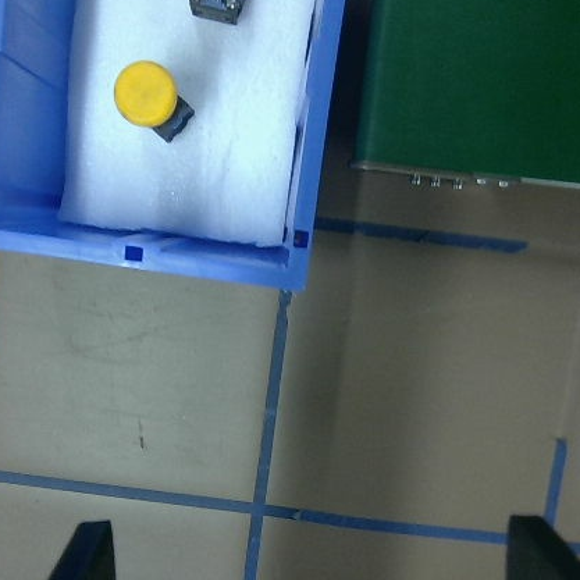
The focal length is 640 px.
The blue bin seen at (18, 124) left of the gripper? yes
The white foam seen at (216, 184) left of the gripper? yes
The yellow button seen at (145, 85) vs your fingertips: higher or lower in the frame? higher
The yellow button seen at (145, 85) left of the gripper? yes
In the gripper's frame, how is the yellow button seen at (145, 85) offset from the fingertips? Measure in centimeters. left 8.1 centimeters; up 16.3 centimeters; forward 25.1 centimeters
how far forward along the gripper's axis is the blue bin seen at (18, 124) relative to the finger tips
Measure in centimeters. 26.2 centimeters
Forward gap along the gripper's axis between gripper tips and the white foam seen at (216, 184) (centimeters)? 32.9 centimeters
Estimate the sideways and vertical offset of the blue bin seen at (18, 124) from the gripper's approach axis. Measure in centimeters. left 16.3 centimeters; up 14.2 centimeters
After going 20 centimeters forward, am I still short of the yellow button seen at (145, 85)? yes
